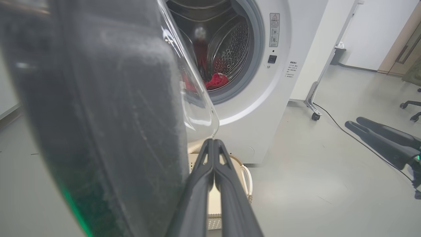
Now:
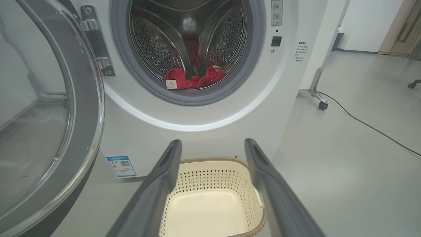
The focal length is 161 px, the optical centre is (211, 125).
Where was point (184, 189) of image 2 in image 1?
hidden
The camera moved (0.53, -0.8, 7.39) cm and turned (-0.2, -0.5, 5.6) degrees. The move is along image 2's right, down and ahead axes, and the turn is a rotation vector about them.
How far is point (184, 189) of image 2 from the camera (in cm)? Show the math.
Match in image 1: hidden, so can't triangulate
Depth by eye ~ 49.9 cm
